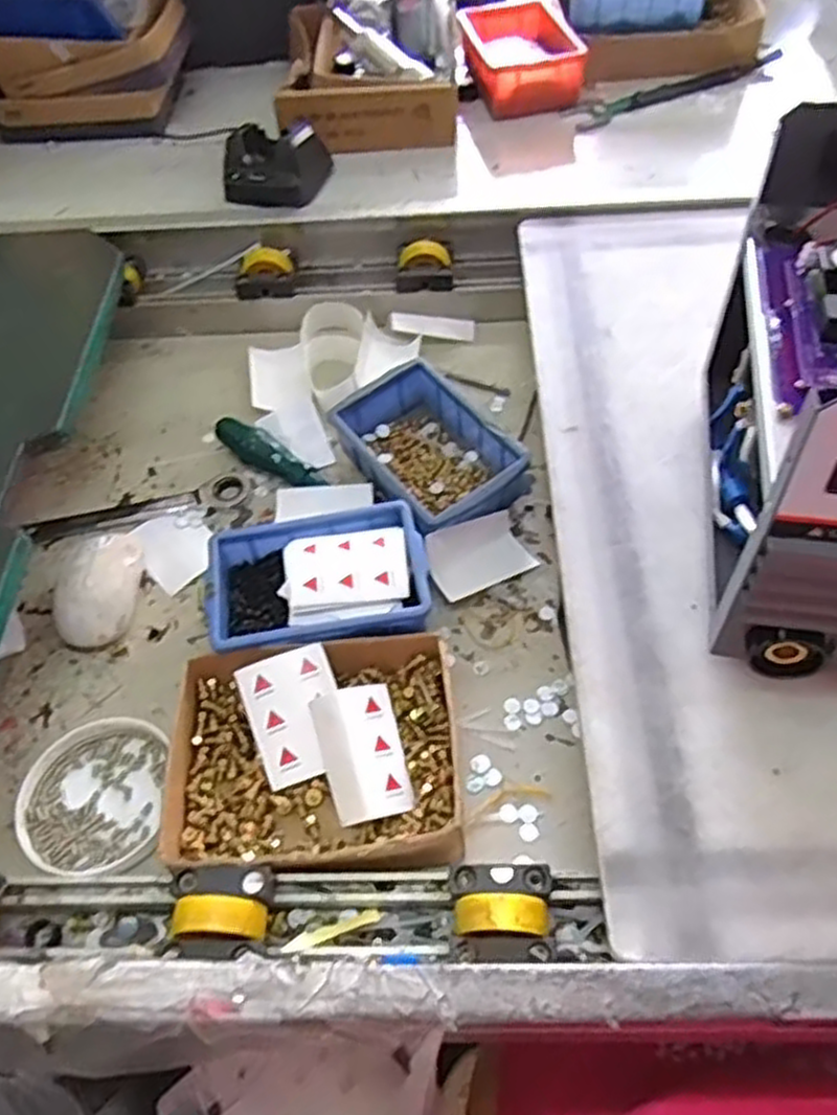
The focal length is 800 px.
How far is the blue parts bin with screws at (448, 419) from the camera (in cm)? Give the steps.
Edge pixels: (365, 387), (496, 512)
Actual size ≈ 14.0 cm
Size in the image = sqrt((496 - 365)^2 + (512 - 387)^2) = 181 px
Distance = focal length * actual size / size in the image = 800 * 14.0 / 181 = 61.9 cm
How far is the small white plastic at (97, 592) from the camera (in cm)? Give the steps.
Edge pixels: (98, 535), (97, 649)
Actual size ≈ 8.3 cm
Size in the image = sqrt((98 - 97)^2 + (649 - 535)^2) = 114 px
Distance = focal length * actual size / size in the image = 800 * 8.3 / 114 = 58.2 cm
